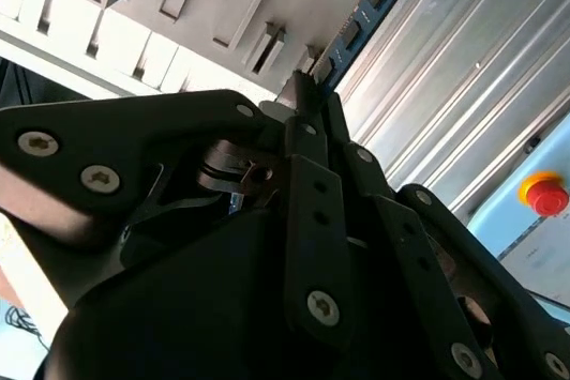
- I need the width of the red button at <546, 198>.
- 2.8 centimetres.
